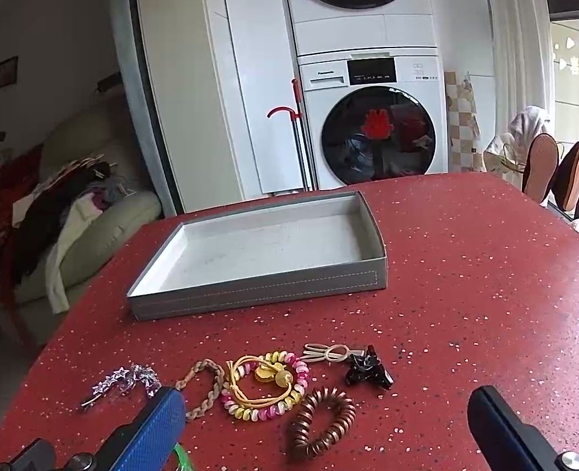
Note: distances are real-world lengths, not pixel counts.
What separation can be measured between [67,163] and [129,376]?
174.5 cm

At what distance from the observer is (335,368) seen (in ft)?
0.81

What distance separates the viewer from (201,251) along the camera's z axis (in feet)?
1.62

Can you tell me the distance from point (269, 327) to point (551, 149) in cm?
97.7

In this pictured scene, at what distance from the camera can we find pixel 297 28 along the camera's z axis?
1212 millimetres

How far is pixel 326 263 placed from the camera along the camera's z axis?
0.39m

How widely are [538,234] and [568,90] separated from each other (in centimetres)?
149.1

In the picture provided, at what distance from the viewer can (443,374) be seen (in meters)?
0.21

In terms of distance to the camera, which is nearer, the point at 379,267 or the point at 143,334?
the point at 379,267

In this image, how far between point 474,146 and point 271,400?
153.8 centimetres

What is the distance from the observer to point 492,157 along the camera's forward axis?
101.7 centimetres

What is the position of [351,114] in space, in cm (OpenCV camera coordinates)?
(24.7, -52.1, 134.9)

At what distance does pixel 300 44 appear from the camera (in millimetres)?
1243

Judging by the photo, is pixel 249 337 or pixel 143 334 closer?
pixel 249 337

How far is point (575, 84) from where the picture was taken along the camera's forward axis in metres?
1.10

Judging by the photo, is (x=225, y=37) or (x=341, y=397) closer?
(x=341, y=397)

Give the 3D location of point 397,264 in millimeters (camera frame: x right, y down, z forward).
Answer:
(121, 31, 364)

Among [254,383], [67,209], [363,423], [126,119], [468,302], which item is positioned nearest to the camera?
[363,423]

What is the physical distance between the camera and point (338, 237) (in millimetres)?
445

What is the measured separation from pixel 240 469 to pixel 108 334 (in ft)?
0.86

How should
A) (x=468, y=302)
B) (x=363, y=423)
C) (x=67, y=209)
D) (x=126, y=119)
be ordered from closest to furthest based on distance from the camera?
(x=363, y=423) → (x=468, y=302) → (x=67, y=209) → (x=126, y=119)

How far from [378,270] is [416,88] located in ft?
4.05

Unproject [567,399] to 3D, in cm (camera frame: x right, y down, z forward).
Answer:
(20.0, 11.0, 15.7)
